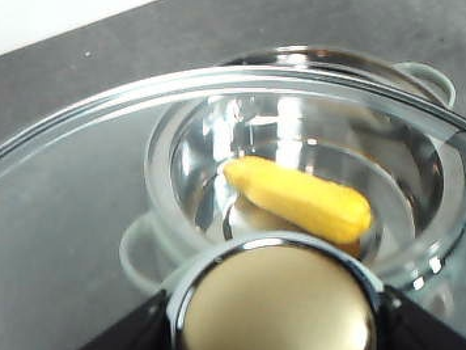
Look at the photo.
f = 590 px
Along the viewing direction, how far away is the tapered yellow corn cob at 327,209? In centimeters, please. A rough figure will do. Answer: 45 centimeters
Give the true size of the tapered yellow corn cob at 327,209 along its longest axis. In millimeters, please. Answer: 127 millimeters
